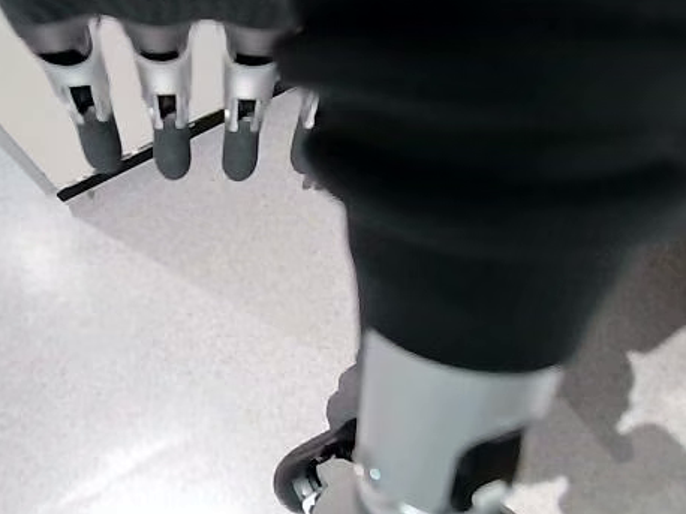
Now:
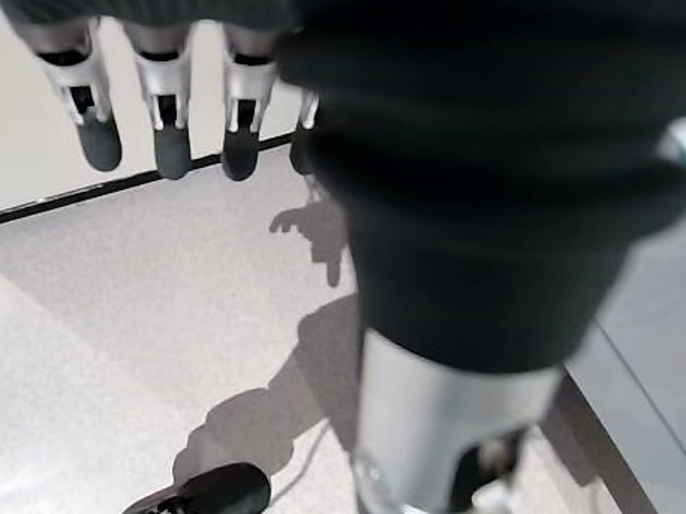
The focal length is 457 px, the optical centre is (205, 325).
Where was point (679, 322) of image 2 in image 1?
out of view
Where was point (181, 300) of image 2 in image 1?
[303, 233]
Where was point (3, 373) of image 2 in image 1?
[132, 334]
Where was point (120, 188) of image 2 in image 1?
[214, 123]
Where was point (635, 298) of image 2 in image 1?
out of view
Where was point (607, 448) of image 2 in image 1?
out of view
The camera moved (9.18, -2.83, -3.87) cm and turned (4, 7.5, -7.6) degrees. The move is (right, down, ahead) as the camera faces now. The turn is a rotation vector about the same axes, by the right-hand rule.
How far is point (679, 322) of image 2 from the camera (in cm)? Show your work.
Match in image 1: out of view, so can't triangulate
Depth by eye ≈ 41.9 cm
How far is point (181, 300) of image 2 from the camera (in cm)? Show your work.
Match in image 1: (303, 233)
Lens distortion: small
Without the rotation = (303, 233) rotated by (-4, -7.5, 7.6) degrees = (250, 277)
Parallax in x = 250 − 181 = 69 px
Pixels from centre = 250 − 205 = 45 px
Depth = (focal length × move right − pixels from centre × move ahead) / parallax = (457 × 9.18 − 45 × (-3.87)) / 69 = (4195.26 − (-174.15)) / 69 = 4369.41 / 69 = 63.3 cm
